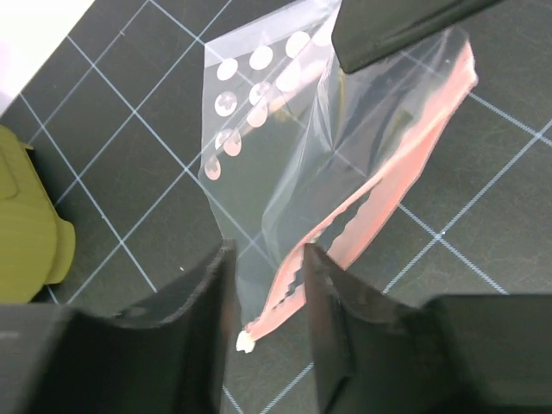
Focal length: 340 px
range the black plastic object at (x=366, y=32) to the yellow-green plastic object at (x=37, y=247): 356 mm
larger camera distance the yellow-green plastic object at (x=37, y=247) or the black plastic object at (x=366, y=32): the yellow-green plastic object
